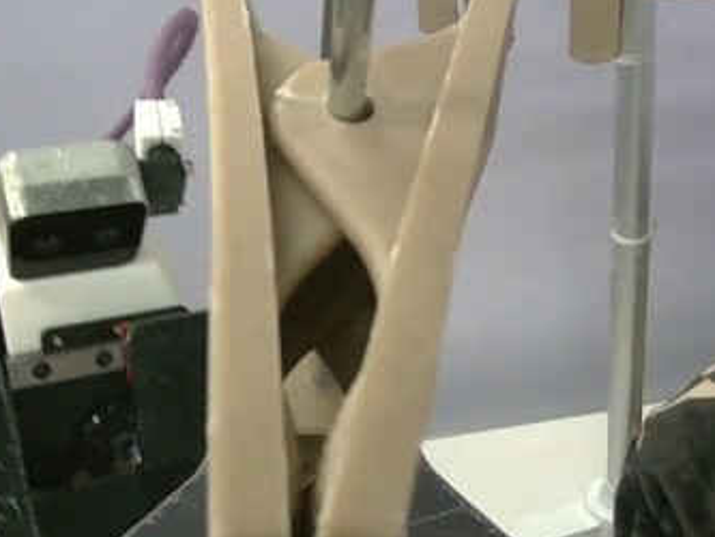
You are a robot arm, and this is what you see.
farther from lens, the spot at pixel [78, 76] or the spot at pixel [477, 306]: spot at pixel [477, 306]
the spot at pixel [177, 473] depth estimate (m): 0.300
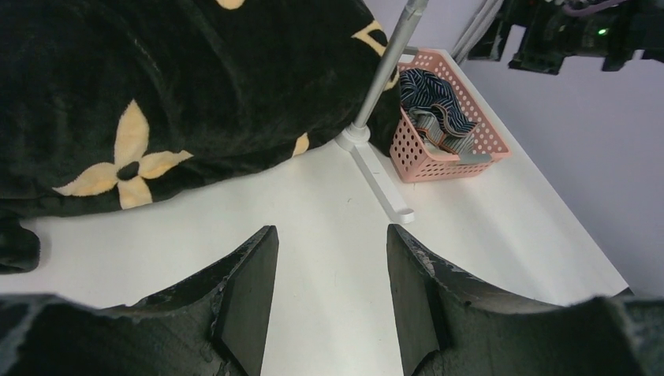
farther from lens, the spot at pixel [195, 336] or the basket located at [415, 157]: basket located at [415, 157]
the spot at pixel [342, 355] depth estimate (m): 0.408
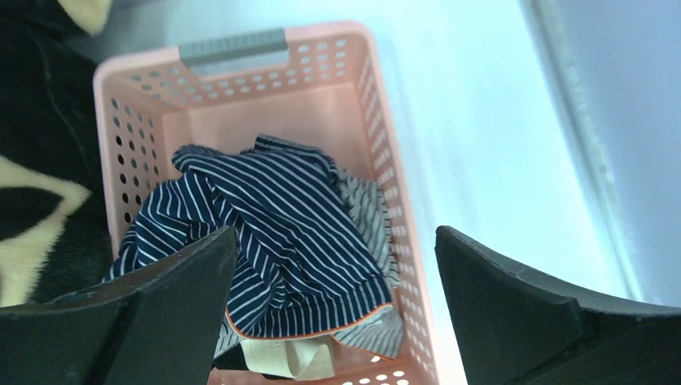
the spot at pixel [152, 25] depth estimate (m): 0.346
